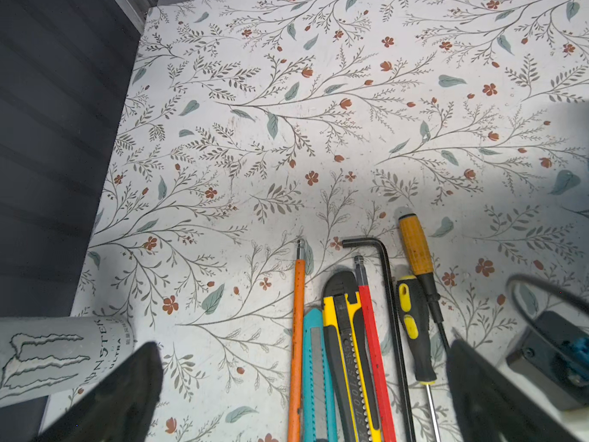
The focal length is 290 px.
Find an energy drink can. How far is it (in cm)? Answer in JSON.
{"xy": [1, 363], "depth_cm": 19.1}
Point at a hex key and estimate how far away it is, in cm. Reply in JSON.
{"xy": [389, 292], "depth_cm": 28.7}
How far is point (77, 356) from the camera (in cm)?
24.5
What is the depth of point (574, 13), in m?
0.366
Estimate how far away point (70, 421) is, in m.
0.064
